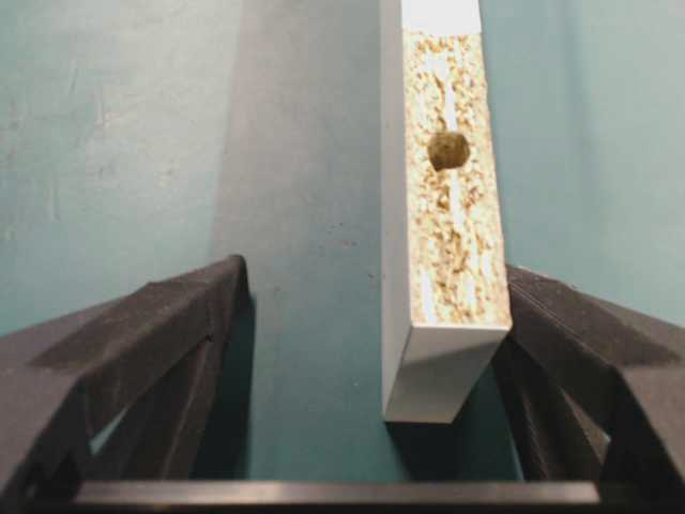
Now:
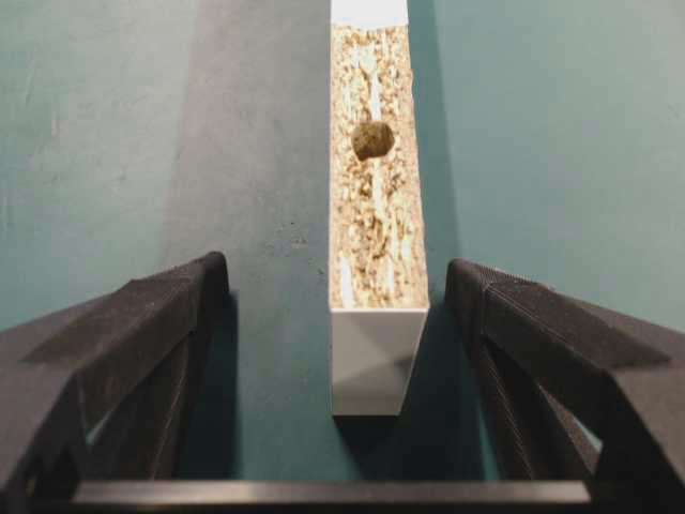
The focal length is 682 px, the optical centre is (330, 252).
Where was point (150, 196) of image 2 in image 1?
[198, 191]
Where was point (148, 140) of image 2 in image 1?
[195, 134]
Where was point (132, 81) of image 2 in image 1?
[178, 73]
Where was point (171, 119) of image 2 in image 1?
[219, 113]
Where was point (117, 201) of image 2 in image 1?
[164, 195]
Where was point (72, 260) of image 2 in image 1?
[119, 254]
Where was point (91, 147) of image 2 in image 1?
[138, 138]
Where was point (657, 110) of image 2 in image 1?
out of view
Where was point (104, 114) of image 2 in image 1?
[150, 105]
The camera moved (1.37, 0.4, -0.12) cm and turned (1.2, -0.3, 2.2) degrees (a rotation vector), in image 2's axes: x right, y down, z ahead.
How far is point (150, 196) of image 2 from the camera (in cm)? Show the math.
In image 1: (198, 191)
Lens distortion: small
Without the rotation = (198, 191) rotated by (-1.2, 0.3, -2.2) degrees = (200, 210)
Disparity in x = 200 - 150 = 50 px
Pixels from centre = 200 - 330 = -130 px
Depth = (focal length × move right - pixels from centre × move ahead) / disparity = (682 × 1.37 - (-130) × (-0.12)) / 50 = (934.34 - 15.6) / 50 = 918.74 / 50 = 18.4 cm
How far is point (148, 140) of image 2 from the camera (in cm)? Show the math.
In image 1: (195, 134)
Lens distortion: small
Without the rotation = (195, 134) rotated by (-1.2, 0.3, -2.2) degrees = (195, 154)
Disparity in x = 195 - 148 = 47 px
Pixels from centre = 195 - 330 = -135 px
Depth = (focal length × move right - pixels from centre × move ahead) / disparity = (682 × 1.37 - (-135) × (-0.12)) / 47 = (934.34 - 16.2) / 47 = 918.14 / 47 = 19.5 cm
